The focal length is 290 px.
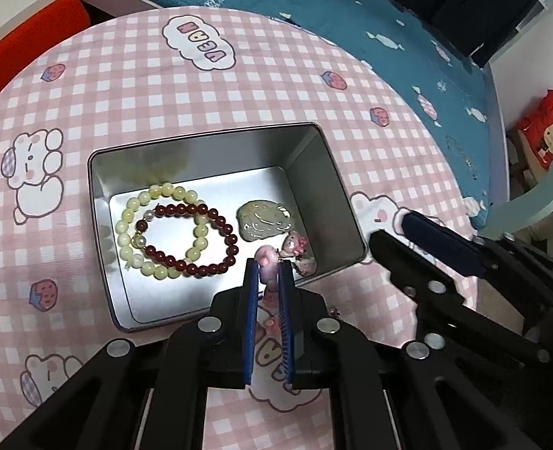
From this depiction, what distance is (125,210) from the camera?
0.181 m

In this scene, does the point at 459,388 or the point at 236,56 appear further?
the point at 236,56

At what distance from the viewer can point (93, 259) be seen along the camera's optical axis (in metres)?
0.173

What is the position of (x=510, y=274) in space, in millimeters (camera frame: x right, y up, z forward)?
(123, -30, 116)

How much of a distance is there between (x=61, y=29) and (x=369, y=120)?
1.072 m

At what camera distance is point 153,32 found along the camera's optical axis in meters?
0.233

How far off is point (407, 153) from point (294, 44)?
183 millimetres

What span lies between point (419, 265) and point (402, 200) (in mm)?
175

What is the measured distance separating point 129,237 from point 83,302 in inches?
2.30

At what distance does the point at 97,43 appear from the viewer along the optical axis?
0.209 m

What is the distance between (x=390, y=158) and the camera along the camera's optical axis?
0.954 feet

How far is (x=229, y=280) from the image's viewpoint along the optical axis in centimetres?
20.1

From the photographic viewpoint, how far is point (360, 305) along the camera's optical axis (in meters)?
0.233

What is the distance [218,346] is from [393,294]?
0.212 m

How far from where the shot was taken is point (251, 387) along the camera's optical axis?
186mm

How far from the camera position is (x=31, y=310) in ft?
0.473

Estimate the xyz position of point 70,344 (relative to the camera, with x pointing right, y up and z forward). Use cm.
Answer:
(-13.8, -8.6, 15.0)

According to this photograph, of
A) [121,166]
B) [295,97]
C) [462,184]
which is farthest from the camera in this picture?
[462,184]

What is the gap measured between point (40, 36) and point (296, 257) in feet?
3.528

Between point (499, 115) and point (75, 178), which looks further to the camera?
point (499, 115)

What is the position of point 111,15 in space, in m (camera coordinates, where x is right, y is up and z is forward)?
(-0.612, 0.756, 0.741)

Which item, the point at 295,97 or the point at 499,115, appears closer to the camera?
the point at 295,97

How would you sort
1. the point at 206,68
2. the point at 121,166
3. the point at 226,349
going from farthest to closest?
the point at 206,68 → the point at 121,166 → the point at 226,349
